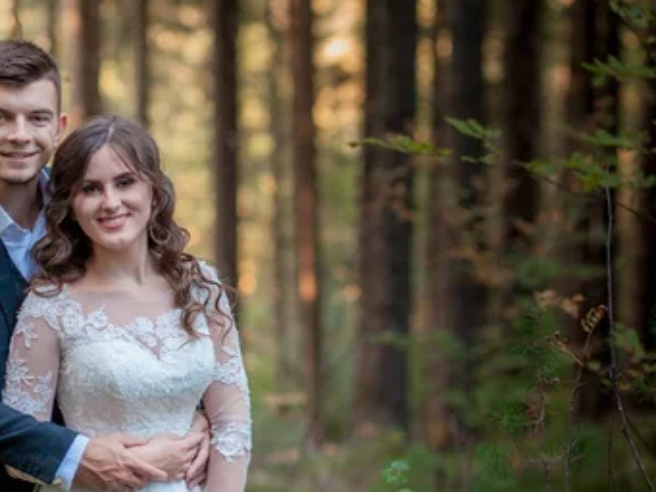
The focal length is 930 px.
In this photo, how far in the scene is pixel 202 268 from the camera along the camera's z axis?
3.43 meters

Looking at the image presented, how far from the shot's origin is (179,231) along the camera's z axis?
3403 mm

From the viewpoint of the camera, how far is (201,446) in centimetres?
325

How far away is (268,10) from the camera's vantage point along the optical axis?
16148 millimetres

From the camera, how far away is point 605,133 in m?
4.25

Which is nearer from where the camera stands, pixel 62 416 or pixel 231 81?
pixel 62 416

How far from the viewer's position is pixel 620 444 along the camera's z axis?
919 centimetres

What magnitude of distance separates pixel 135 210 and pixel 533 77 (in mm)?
8690

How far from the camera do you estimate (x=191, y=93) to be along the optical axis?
21.3m

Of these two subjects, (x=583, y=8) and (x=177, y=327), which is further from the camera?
(x=583, y=8)

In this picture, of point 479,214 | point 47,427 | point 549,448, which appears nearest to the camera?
point 47,427

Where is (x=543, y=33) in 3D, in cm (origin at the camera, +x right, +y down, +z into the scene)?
(304, -302, 1369)

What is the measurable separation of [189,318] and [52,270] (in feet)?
1.67

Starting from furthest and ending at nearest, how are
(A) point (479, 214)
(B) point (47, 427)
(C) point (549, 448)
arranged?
(A) point (479, 214) → (C) point (549, 448) → (B) point (47, 427)

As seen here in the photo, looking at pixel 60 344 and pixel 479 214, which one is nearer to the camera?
pixel 60 344

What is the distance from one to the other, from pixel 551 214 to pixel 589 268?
1340 millimetres

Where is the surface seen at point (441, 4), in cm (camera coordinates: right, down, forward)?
(163, -350, 1383)

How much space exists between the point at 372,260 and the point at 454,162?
156 cm

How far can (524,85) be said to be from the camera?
36.2 feet

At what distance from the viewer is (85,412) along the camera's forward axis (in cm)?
309

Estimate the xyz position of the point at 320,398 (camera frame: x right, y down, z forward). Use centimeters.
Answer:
(-10, 195, 1188)

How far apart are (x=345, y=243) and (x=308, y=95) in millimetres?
6922

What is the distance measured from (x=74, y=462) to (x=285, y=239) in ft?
48.0
